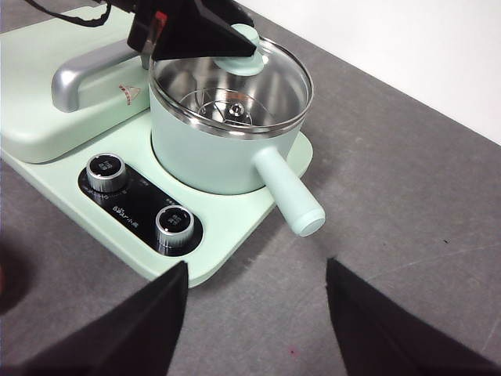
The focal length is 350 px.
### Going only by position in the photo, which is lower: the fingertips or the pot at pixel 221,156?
In the photo, the fingertips appear lower than the pot at pixel 221,156.

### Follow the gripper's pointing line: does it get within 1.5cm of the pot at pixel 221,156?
no

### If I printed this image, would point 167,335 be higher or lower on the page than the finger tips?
In the image, point 167,335 appears lower than the finger tips.

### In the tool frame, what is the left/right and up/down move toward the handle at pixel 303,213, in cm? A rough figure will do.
Move 4cm to the right and 5cm down.

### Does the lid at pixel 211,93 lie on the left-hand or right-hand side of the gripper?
Easy: left.

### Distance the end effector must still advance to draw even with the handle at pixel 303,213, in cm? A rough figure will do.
I'd say 15cm.

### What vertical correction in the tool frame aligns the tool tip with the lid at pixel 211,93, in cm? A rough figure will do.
3cm up relative to the gripper axis.

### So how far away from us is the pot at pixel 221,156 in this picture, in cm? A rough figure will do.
Approximately 32cm.

